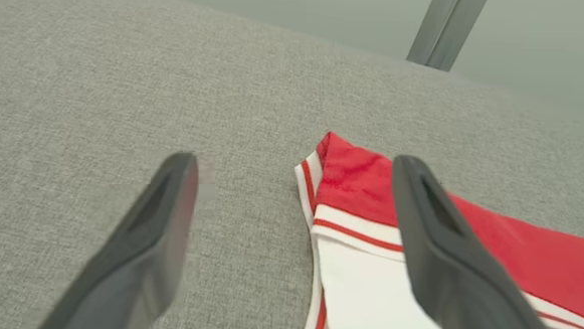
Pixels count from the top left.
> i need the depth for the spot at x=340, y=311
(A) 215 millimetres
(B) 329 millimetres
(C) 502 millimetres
(A)
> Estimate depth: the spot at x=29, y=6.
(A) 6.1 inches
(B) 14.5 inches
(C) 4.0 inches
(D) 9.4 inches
(B)
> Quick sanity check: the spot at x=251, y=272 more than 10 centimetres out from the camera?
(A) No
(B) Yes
(B)
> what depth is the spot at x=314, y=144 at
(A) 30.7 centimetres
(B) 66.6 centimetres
(A)
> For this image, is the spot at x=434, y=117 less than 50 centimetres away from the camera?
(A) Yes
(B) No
(A)
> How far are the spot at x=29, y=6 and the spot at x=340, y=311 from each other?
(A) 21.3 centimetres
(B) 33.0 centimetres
(B)
